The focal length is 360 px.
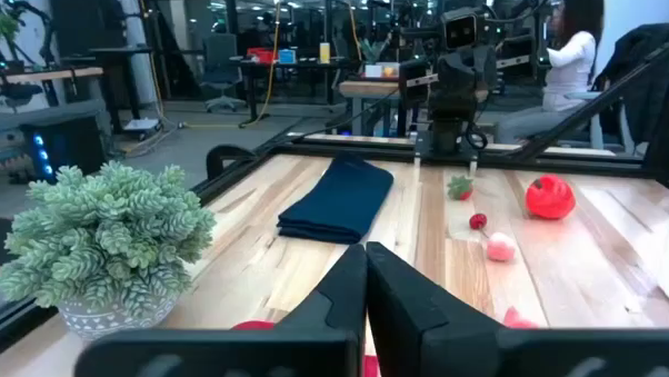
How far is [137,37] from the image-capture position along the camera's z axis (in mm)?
3851

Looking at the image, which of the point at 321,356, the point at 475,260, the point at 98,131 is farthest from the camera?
the point at 98,131

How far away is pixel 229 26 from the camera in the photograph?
4080 millimetres

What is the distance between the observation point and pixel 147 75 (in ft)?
13.40

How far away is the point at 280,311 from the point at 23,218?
0.22m

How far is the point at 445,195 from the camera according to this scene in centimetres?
59.4

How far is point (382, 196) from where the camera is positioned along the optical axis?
57.3 centimetres

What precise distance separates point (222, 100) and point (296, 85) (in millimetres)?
982

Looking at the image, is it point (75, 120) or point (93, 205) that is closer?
point (93, 205)

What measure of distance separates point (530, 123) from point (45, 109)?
10.766 ft

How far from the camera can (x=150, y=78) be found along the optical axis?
411.3cm

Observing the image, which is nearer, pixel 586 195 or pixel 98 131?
pixel 586 195

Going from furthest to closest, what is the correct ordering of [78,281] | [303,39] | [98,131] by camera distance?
[303,39], [98,131], [78,281]

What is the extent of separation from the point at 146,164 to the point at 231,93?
5.755 feet

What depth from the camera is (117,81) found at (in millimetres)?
3835

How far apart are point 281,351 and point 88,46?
163.32 inches

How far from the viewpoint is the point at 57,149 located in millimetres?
2726

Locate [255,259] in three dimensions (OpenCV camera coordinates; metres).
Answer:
(-0.094, 0.084, 0.422)

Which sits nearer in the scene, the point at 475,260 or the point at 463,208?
the point at 475,260

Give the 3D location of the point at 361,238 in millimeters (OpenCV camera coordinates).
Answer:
(35, 64, 463)

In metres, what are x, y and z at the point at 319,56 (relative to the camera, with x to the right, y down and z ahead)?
(-0.157, -1.394, 3.819)

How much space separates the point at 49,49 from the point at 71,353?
3511 millimetres

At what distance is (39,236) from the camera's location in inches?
10.02
